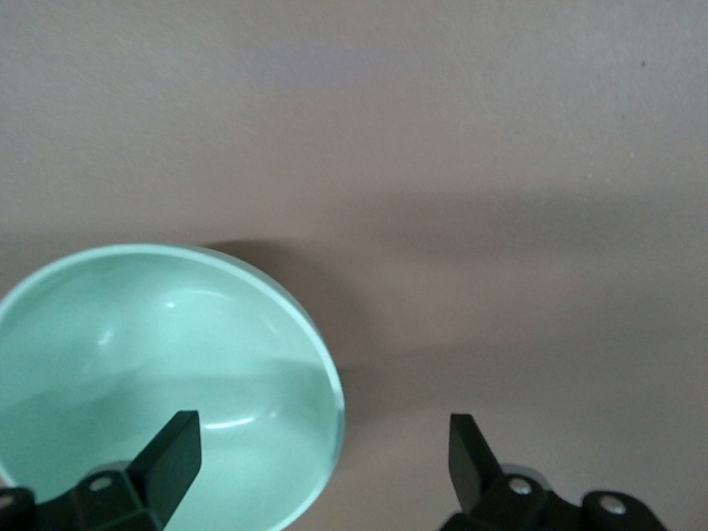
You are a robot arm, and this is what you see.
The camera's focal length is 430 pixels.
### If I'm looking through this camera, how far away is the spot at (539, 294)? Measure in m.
0.208 m

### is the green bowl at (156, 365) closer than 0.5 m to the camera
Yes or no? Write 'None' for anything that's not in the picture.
Yes

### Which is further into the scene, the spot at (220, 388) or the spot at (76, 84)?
The spot at (220, 388)

